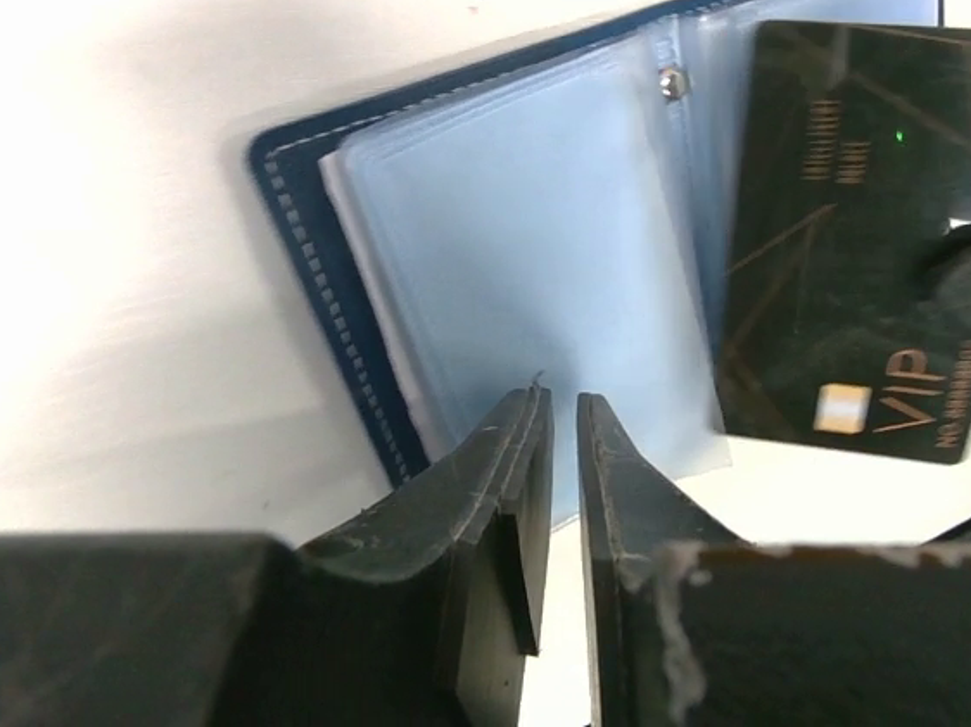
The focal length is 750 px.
What is the separation between the fingertips and the dark navy-blue bifold card holder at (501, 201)? Use centimetres. Leave out the unit.
4
What's the approach distance from the fingertips to the dark vip card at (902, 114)? Use centimetres. Leave out the unit.
3
gripper to the dark vip card: go left or go right?
right
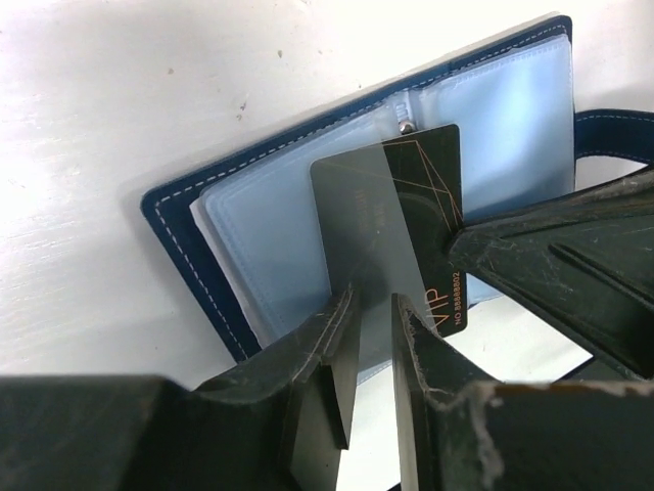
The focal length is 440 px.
What is the separation between the fingertips and the dark vip card? Use centimetres. Leave out the unit.
4
What's the approach distance from the fingertips to the dark navy-blue bifold card holder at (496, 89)? Use centimetres. Leave out the unit.
6
gripper to the dark navy-blue bifold card holder: go left or go right?
right
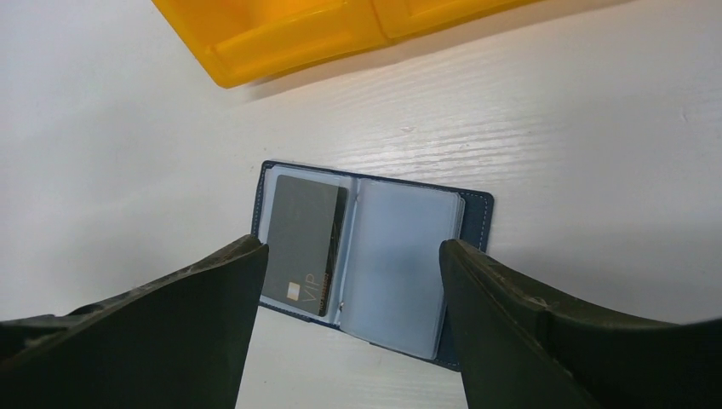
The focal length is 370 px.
What is the separation between the fingertips and the thin dark credit card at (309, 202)? Use centimetres. Leave out the unit.
10
What's the approach distance from the fingertips to the card holder at (367, 293)? Use centimetres. Leave out the unit.
2
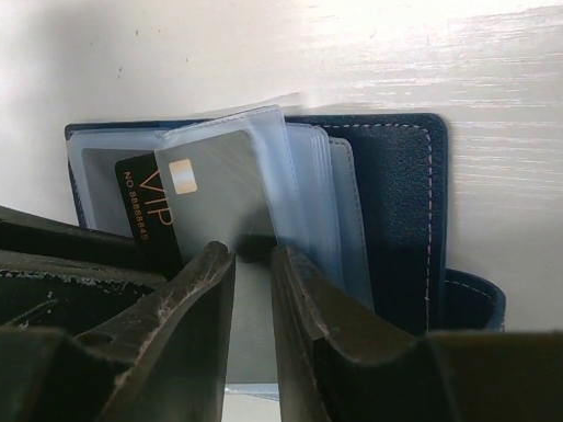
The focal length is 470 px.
What is the separation between the fingertips and the card holder at (431, 298)? Use centimetres. Leave out the unit.
5
What's the approach distance from the fingertips to the thin dark credit card at (137, 170)? Use centimetres. Leave out the unit.
3
